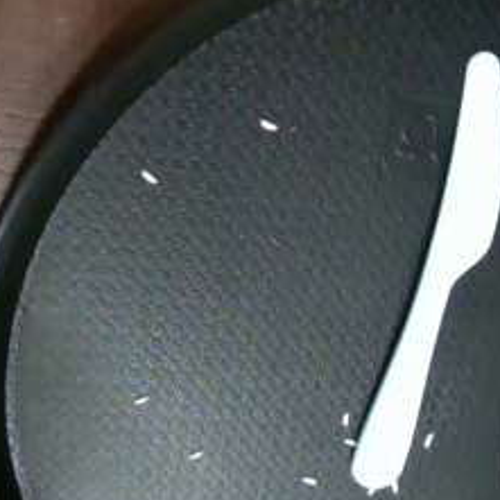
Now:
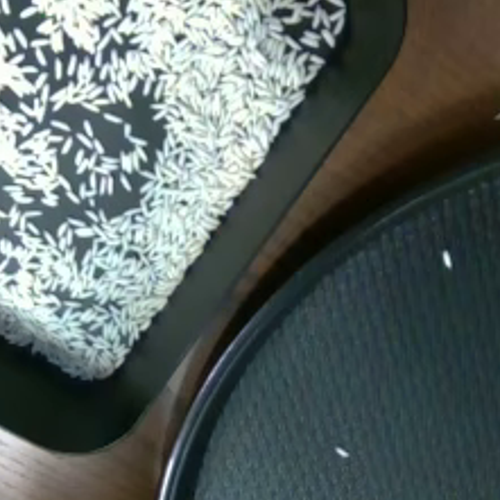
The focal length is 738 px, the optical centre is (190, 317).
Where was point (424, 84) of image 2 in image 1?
[57, 31]
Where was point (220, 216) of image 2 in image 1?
out of view
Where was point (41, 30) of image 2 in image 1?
out of view
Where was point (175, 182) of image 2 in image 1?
out of view
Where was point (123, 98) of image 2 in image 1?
out of view
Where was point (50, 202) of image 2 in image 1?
out of view
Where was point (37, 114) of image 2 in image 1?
out of view
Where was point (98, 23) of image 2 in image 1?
out of view
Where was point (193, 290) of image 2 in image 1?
out of view
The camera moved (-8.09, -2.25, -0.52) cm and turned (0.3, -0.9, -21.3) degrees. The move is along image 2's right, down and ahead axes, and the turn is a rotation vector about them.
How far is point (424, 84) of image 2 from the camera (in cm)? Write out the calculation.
In image 1: (57, 31)
Lens distortion: small
Corrected for the turn = (57, 31) rotated by (-0.3, 0.9, 21.3) degrees = (181, 9)
Parallax in x = 181 - 424 = -243 px
Pixels from centre = 181 - 190 = -9 px
Depth = (focal length * move right - pixels from centre * move ahead) / parallax = (738 * (-8.09) - (-9) * (-0.52)) / (-243) = (-5970.42 - 4.68) / (-243) = -5975.1 / (-243) = 24.6 cm
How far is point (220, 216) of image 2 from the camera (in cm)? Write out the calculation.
In image 1: out of view, so can't triangulate
Estimated depth ~ 25.8 cm
